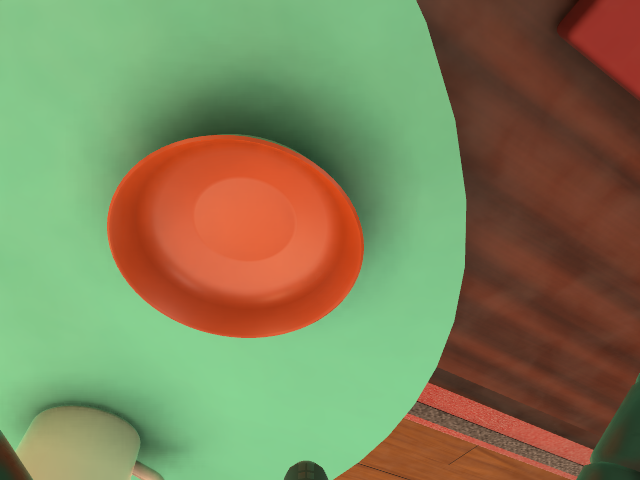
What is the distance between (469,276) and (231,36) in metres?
0.26

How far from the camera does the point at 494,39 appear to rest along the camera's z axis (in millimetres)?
266

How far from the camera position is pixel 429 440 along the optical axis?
126.3cm

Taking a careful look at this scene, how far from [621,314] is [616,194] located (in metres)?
0.13

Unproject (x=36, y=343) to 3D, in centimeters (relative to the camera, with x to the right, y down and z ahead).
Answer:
(-20.3, 7.4, 33.0)

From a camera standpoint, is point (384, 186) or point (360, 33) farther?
point (384, 186)

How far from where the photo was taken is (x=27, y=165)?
24.5 cm

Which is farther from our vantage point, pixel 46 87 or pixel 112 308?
pixel 112 308

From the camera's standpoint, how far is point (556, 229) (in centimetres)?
34.7

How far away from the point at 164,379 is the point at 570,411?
41.6 centimetres

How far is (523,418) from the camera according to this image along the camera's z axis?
49.8cm

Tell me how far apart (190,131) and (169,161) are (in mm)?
20

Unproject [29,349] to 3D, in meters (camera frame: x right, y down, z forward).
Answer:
(-0.211, 0.079, 0.333)

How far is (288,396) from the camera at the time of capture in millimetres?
370

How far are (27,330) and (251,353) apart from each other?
156 millimetres

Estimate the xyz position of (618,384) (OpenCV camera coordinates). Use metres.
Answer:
(0.300, 0.145, 0.462)

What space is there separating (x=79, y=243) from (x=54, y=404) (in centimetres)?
17.9

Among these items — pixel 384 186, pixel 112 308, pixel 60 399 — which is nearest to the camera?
pixel 384 186

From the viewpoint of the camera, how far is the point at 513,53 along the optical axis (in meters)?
0.27

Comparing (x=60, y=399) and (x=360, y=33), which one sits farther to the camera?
(x=60, y=399)

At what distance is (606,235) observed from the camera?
350 mm

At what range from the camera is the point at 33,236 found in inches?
10.75

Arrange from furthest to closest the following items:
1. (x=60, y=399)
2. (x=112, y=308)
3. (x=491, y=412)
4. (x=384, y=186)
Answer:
(x=491, y=412) → (x=60, y=399) → (x=112, y=308) → (x=384, y=186)
